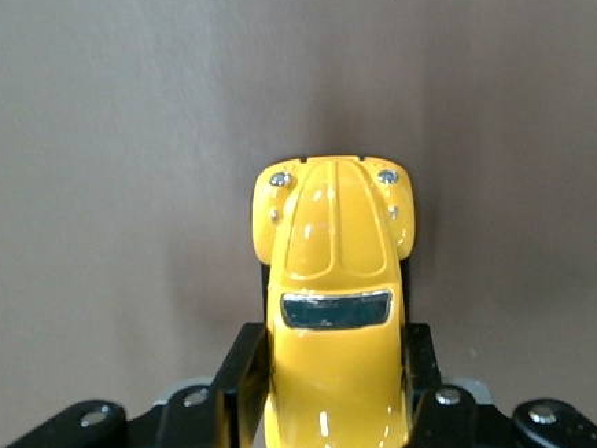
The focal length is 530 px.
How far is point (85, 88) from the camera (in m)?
0.16
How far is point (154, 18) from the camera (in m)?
0.16
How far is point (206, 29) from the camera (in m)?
0.16
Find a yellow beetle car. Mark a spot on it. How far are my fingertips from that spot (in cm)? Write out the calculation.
Where the fingertips would meet: pixel (334, 351), depth ~ 16.4 cm
Yellow beetle car: pixel (331, 216), depth ~ 14.5 cm
Ahead = object depth - fingertip depth = 14.5 - 16.4 = -1.9 cm
Right of the fingertips ~ 0.0 cm
Down from the fingertips ~ -4.4 cm
Distance = sqrt(ahead**2 + right**2 + down**2) = sqrt((-1.9)**2 + 0.0**2 + (-4.4)**2) = 4.8 cm
